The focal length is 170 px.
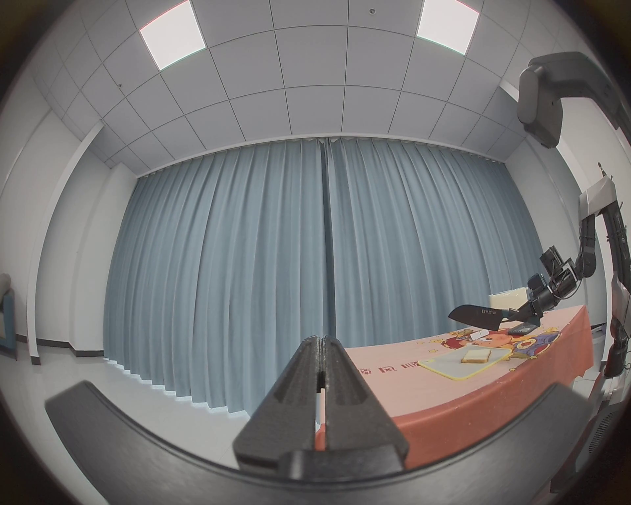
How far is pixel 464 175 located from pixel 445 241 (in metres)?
1.143

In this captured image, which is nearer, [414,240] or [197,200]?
[414,240]

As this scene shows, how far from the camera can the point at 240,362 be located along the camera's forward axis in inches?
46.67

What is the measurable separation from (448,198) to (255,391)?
2674 mm

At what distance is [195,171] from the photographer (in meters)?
1.848

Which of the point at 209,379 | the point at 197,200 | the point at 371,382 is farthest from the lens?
the point at 197,200

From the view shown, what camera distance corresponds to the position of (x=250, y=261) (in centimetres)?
142.9

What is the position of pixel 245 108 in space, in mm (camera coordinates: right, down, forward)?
(-765, -1579, 1457)

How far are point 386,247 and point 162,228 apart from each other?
244.1 centimetres

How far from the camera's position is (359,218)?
150.8 centimetres

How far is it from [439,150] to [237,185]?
266.5 cm

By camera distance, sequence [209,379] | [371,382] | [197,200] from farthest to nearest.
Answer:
[197,200]
[209,379]
[371,382]

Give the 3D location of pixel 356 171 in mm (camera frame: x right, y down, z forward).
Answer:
(442, -858, 1695)

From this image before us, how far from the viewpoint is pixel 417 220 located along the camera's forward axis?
1481mm

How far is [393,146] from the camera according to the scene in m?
1.834

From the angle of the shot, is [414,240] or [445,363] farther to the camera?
[414,240]

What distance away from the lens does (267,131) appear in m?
1.797

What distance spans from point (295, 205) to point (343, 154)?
85.9 cm

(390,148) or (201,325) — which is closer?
(201,325)

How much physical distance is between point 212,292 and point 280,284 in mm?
638

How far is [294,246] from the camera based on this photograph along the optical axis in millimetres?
1439

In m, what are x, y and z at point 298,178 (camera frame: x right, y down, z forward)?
(-0.167, -0.763, 1.689)

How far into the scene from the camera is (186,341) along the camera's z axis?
122.2cm
